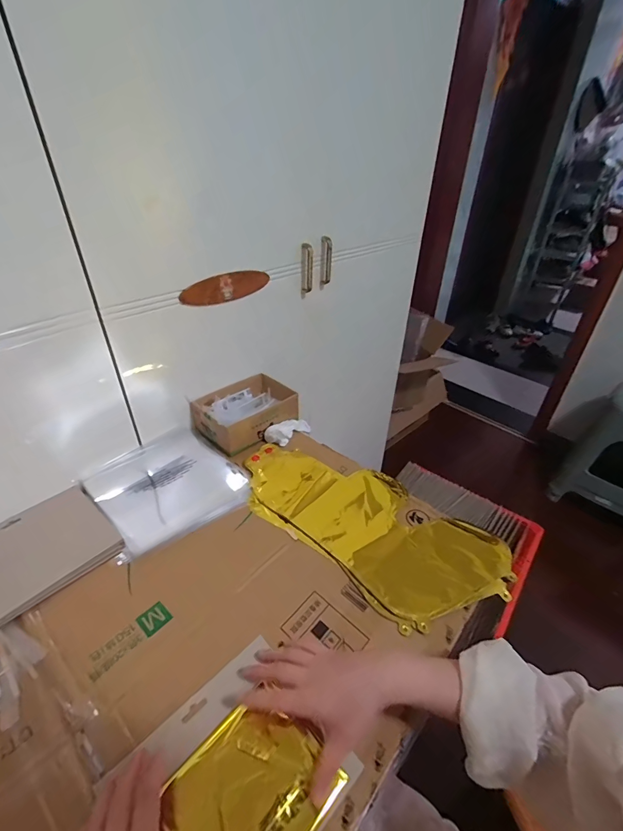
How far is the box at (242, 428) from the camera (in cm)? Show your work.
Endpoints: (200, 435), (295, 391)
Physical size ≈ 21.5 cm
Apparent size = sqrt((295 - 200)^2 + (435 - 391)^2) = 105 px
Focal length ≈ 370 px
Depth = focal length * physical size / apparent size = 370 * 21.5 / 105 = 75.8 cm
